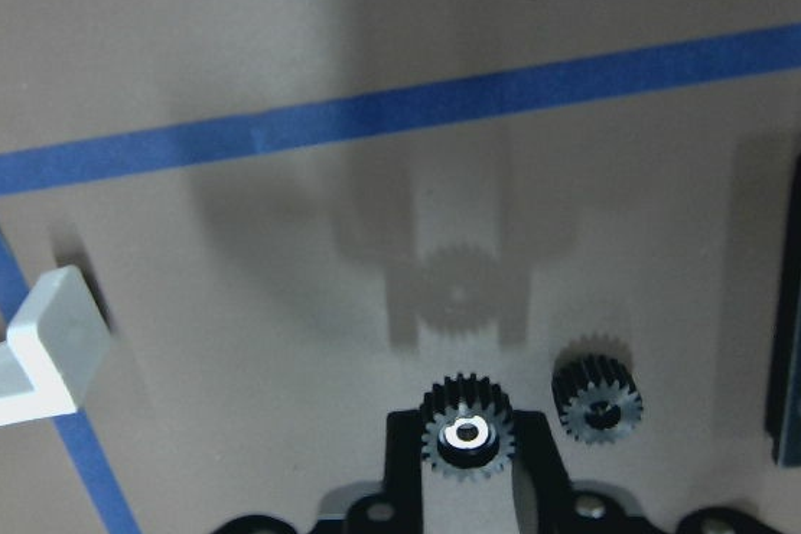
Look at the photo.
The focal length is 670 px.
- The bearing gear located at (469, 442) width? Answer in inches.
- 0.8 inches
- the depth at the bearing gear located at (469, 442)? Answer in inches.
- 5.9 inches
